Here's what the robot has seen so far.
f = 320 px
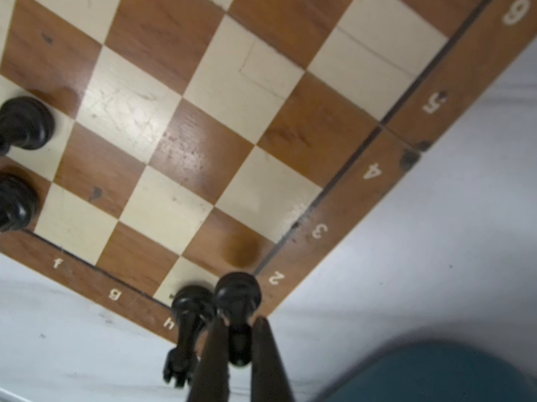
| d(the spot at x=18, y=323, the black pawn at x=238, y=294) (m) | 0.141 |
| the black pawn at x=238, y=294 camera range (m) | 0.107 |
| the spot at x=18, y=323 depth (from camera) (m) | 0.168 |
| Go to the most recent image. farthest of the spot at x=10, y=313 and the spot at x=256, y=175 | spot at x=10, y=313 |
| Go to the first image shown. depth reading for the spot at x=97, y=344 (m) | 0.174 |
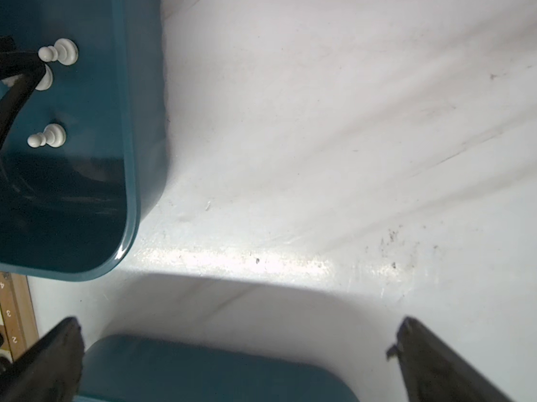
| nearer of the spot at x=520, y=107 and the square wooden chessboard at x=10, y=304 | spot at x=520, y=107 |
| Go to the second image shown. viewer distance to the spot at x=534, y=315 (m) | 0.216 |
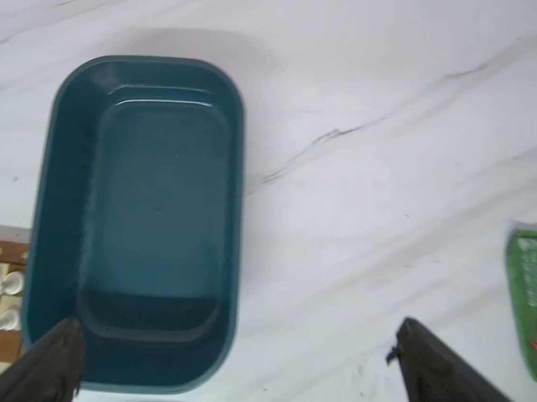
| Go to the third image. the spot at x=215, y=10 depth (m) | 0.330 |
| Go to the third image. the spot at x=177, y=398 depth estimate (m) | 0.310 |
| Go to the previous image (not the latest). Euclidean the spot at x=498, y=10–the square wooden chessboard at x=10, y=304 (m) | 0.385 |
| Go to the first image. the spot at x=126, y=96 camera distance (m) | 0.089 |
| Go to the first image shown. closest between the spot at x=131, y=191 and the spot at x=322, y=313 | spot at x=131, y=191 |
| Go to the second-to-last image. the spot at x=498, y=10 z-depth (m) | 0.161 |
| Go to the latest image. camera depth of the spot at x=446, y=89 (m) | 0.349 |
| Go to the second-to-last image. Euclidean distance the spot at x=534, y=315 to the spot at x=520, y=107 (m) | 0.117 |
